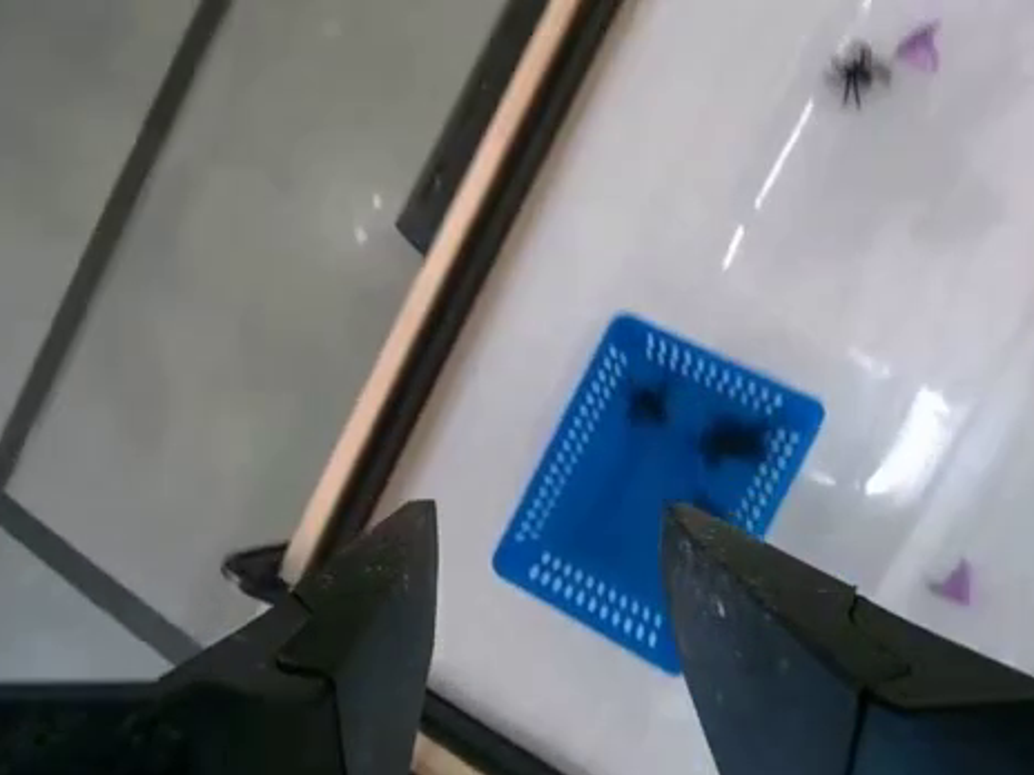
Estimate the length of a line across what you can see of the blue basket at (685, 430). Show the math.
Actual size: about 15.2 cm
Edge pixels: (586, 624), (723, 359)
Apparent size = sqrt((723 - 586)^2 + (624 - 359)^2) = 298 px
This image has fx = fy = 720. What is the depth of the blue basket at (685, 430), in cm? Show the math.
Distance = focal length * actual size / apparent size = 720 * 15.2 / 298 = 36.7 cm
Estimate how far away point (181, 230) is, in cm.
151.3
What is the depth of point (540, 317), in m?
0.439
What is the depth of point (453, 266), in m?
0.445
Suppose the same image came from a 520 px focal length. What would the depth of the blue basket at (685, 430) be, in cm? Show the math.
Distance = focal length * actual size / apparent size = 520 * 15.2 / 298 = 26.5 cm
